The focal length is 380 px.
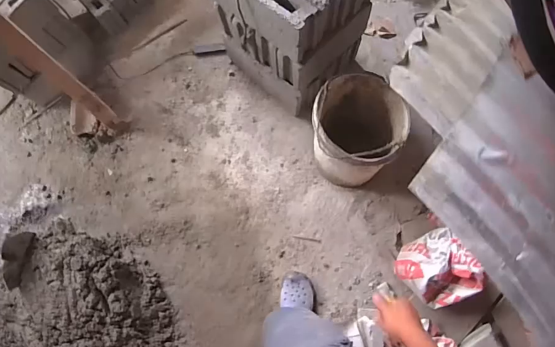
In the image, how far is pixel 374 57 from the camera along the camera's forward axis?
5.087ft

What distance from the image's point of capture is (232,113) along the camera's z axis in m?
1.521

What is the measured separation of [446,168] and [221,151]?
37.48 inches

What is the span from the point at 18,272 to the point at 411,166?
161.2 cm

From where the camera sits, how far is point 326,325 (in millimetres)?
725

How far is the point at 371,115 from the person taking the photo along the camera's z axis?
1327mm

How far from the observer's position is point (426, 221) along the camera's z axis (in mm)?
1413

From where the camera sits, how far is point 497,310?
1.254 m

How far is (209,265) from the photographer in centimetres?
141.8

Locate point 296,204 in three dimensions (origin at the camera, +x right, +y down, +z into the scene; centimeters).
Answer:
(7.2, 11.7, 143.8)

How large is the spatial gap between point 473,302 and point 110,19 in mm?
2036

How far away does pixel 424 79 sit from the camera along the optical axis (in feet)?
2.964

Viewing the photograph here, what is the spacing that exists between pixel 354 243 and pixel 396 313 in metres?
0.745

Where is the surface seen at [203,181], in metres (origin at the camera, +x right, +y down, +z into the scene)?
(-0.290, 0.033, 1.466)

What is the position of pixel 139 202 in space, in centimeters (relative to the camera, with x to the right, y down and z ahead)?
(-55.3, 11.7, 145.9)

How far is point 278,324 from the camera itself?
0.794 m
